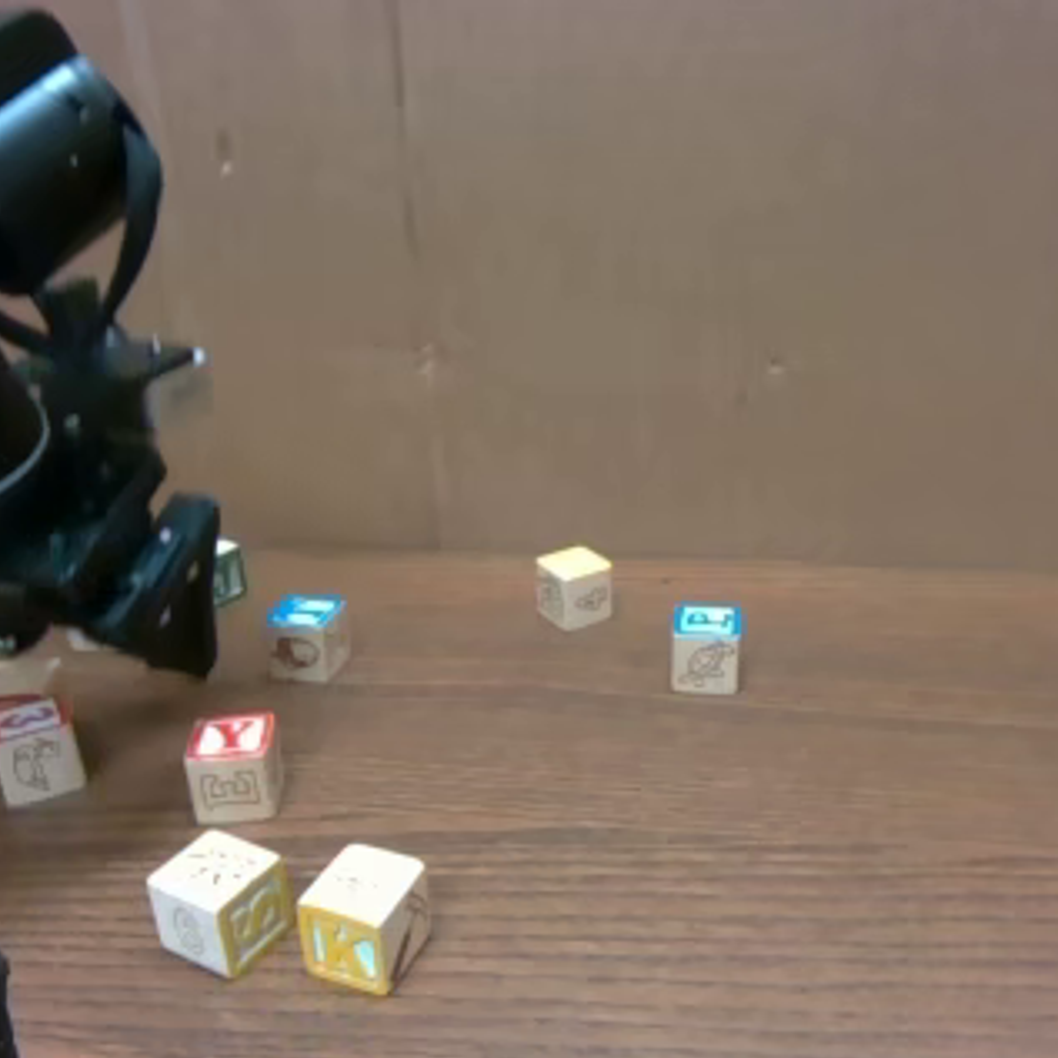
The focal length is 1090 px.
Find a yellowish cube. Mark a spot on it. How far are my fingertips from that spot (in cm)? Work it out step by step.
Where the fingertips would meet: at (575, 994), depth ≈ 9.5 cm
Yellowish cube: at (368, 899), depth ≈ 32.8 cm
Ahead = object depth - fingertip depth = 32.8 - 9.5 = 23.3 cm
Right of the fingertips ≈ -6.3 cm
Down from the fingertips ≈ 5.7 cm
Distance = √(ahead² + right² + down²) = √(23.3² + (-6.3)² + 5.7²) = 24.8 cm
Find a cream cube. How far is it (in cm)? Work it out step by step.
Pixel: (221, 889)
Opposite edges: (168, 950), (271, 854)
Apparent size = √((271 - 168)² + (950 - 854)²) = 141 px
True size ≈ 4.5 cm
Distance = focal length × true size / apparent size = 1090 × 4.5 / 141 = 34.8 cm
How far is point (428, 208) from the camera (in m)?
0.567
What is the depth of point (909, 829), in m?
0.402
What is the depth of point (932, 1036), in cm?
31.5
